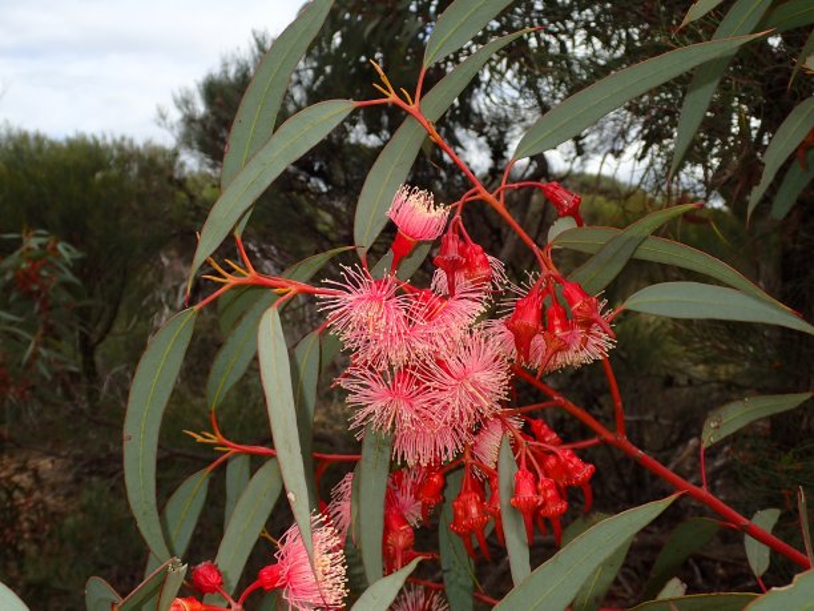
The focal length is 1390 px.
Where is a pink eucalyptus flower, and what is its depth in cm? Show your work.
Pixel: (415, 220)
Edges: (395, 268), (424, 191)
Size in the image = sqrt((424 - 395)**2 + (268 - 191)**2) = 82 px
Physical size ~ 3.4 cm
Distance from the camera = focal length * physical size / size in the image = 1390 * 3.4 / 82 = 57.6 cm
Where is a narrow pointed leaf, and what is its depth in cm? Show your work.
Pixel: (150, 418)
Edges: (150, 549), (177, 314)
Size in the image = sqrt((177 - 150)**2 + (549 - 314)**2) = 237 px
Physical size ~ 9.9 cm
Distance from the camera = focal length * physical size / size in the image = 1390 * 9.9 / 237 = 58.1 cm
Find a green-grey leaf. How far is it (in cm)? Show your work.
Pixel: (617, 93)
Edges: (514, 155), (758, 35)
Size in the image = sqrt((758 - 514)**2 + (155 - 35)**2) = 272 px
Physical size ~ 11.7 cm
Distance from the camera = focal length * physical size / size in the image = 1390 * 11.7 / 272 = 59.8 cm
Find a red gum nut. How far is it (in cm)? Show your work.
Pixel: (526, 499)
Edges: (523, 469), (530, 545)
Size in the image = sqrt((530 - 523)**2 + (545 - 469)**2) = 76 px
Physical size ~ 3.0 cm
Distance from the camera = focal length * physical size / size in the image = 1390 * 3.0 / 76 = 54.9 cm
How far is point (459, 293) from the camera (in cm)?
55.9
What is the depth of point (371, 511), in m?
0.574
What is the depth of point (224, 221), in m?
0.540
